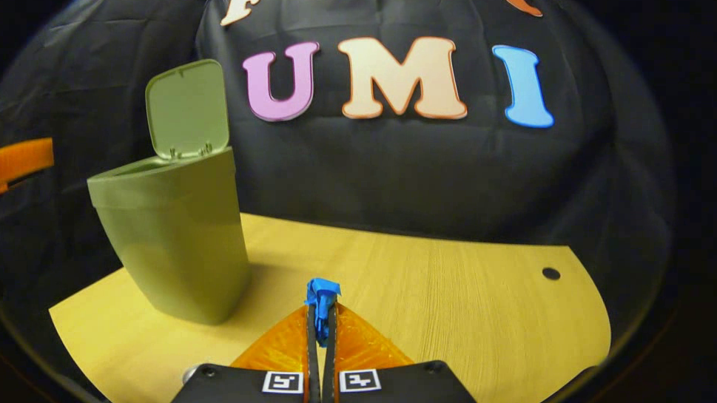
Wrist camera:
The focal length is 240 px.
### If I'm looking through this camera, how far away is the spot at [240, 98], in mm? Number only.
719

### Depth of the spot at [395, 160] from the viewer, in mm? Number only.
653

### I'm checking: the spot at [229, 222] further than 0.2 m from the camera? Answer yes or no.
yes

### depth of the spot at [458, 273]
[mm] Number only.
419

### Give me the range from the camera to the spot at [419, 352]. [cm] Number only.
24.5

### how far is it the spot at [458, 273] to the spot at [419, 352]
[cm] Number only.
21.5

